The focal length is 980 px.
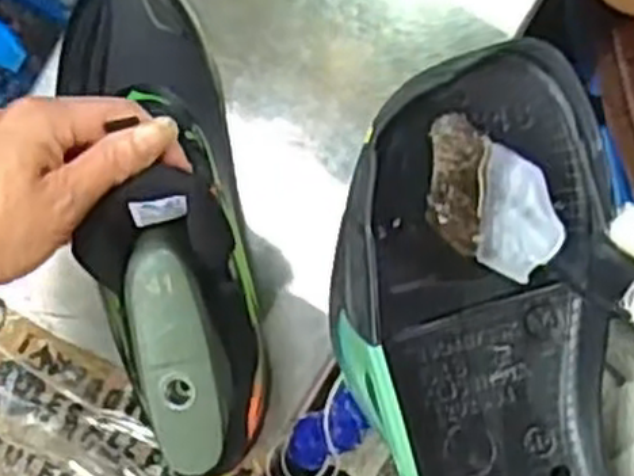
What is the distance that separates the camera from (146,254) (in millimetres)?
449

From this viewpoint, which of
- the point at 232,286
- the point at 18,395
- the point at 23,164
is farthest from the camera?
the point at 18,395

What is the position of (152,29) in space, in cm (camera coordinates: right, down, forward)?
(-9.1, -11.3, 55.2)

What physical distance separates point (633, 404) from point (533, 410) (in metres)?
0.05

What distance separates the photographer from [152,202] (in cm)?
44.7

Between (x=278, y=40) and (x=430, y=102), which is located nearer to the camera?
(x=430, y=102)

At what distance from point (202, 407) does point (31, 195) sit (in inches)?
4.85

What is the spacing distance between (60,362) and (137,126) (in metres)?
0.21

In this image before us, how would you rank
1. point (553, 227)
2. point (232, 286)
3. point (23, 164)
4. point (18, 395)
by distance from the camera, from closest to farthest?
point (553, 227)
point (23, 164)
point (232, 286)
point (18, 395)

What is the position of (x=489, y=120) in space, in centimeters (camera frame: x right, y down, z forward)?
(5.8, -3.9, 34.1)

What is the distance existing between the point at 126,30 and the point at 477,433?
1.056ft

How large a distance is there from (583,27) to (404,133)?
579 mm

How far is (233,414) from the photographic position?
1.587 ft

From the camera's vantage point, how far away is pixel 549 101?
334mm

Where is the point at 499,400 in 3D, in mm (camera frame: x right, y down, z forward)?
(63, 57, 339)

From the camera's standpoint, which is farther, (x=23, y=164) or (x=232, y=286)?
(x=232, y=286)

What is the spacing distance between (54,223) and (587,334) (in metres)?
0.22

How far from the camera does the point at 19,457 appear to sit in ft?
1.89

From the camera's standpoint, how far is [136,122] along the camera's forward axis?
433 millimetres

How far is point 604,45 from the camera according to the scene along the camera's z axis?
33.53 inches

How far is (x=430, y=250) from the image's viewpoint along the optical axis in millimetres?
343

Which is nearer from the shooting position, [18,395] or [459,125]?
[459,125]

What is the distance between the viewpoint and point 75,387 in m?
0.58
